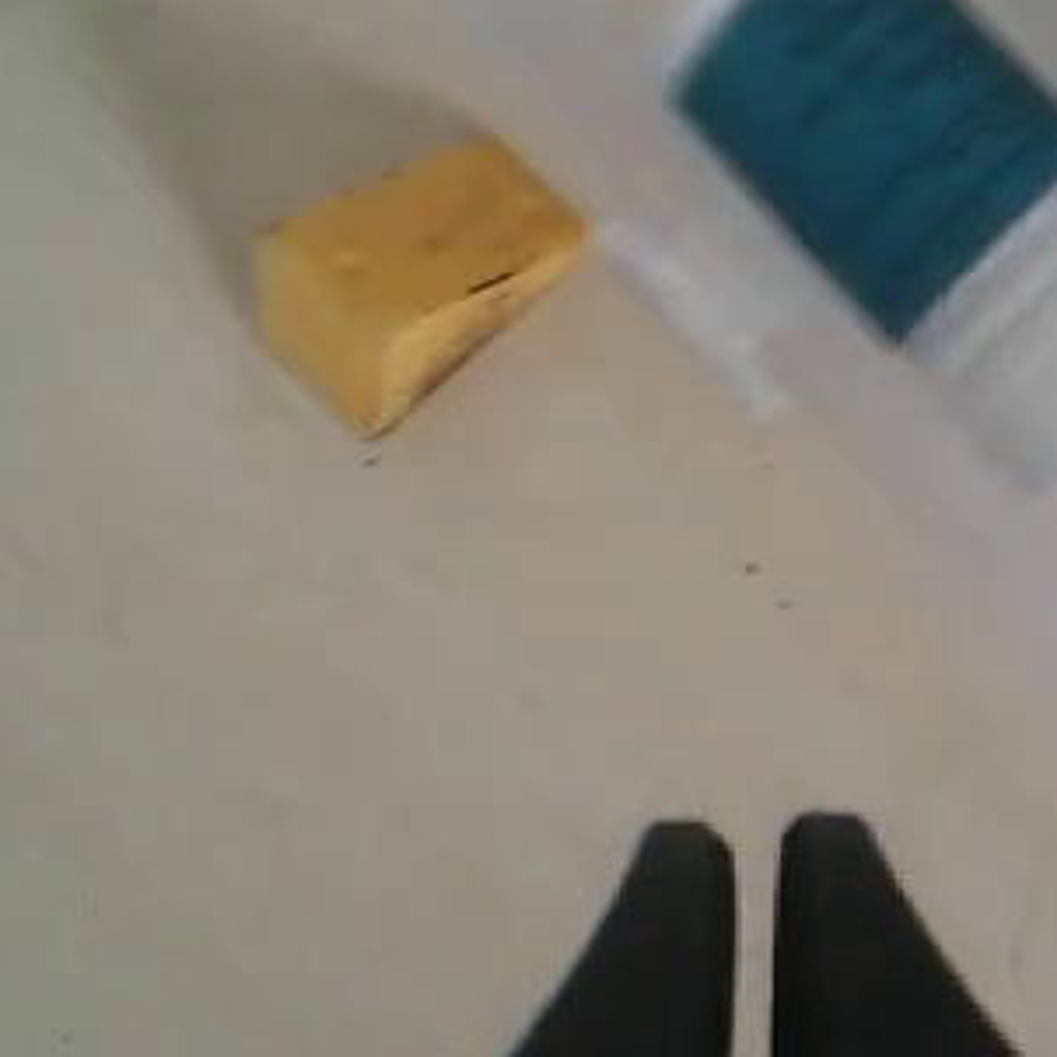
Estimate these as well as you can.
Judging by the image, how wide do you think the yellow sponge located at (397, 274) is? 4.1 cm.
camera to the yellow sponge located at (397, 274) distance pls 34.1 cm.
